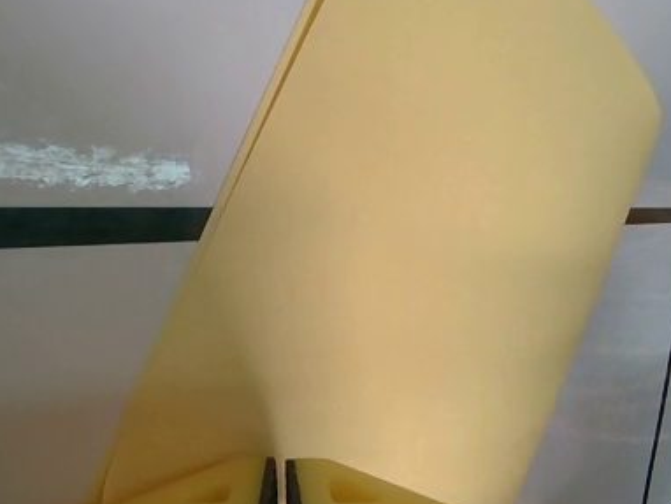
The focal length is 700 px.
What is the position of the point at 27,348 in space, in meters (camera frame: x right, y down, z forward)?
(-0.031, 0.010, 0.068)

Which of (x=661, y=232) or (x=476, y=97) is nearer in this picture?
(x=476, y=97)

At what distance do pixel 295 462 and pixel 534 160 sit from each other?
74 millimetres

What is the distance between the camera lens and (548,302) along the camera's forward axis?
0.147m

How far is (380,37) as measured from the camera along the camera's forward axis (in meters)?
0.096

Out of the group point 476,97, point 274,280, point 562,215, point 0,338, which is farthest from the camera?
point 562,215

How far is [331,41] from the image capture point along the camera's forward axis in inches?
3.53

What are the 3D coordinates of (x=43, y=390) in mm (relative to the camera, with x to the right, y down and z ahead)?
(-30, 14, 70)

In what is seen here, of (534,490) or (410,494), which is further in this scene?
(534,490)

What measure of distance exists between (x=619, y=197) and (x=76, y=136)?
0.424 feet

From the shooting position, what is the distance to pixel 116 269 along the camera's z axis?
7.4 cm

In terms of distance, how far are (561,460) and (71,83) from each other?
144 mm

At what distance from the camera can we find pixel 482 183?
0.120 meters

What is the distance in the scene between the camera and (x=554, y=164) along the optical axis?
0.448 feet

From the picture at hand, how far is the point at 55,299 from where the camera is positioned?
0.069 metres

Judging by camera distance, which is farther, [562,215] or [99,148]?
[562,215]

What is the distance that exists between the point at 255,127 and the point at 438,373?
0.195 ft

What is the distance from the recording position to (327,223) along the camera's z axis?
95 mm

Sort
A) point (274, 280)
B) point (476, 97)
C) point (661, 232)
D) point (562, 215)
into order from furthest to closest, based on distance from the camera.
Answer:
point (661, 232) > point (562, 215) > point (476, 97) > point (274, 280)

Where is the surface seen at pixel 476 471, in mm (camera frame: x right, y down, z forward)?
(27, 43, 138)

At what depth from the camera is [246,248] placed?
85 millimetres
